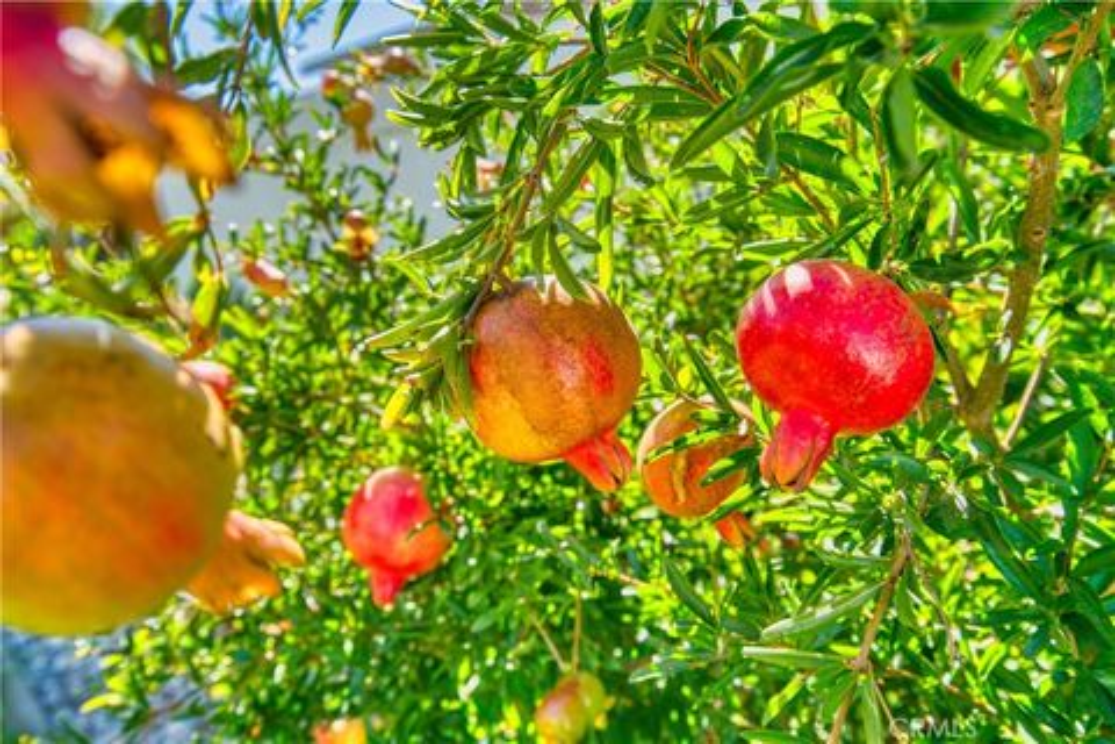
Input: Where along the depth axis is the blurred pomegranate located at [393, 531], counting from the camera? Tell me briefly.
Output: Roughly 108.0 cm.
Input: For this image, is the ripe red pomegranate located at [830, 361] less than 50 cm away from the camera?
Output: No
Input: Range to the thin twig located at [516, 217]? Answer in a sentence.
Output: The depth is 70.5 cm.
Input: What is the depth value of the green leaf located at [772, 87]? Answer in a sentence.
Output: The green leaf located at [772, 87] sits about 52.2 cm away.
